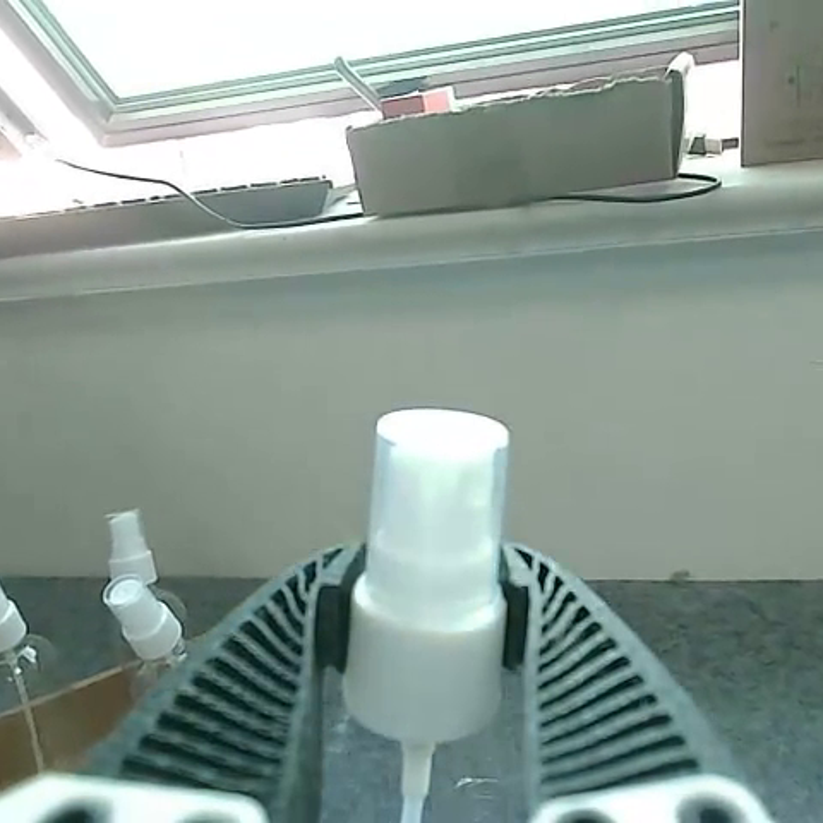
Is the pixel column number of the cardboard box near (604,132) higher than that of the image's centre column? yes
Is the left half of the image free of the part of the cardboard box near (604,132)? yes
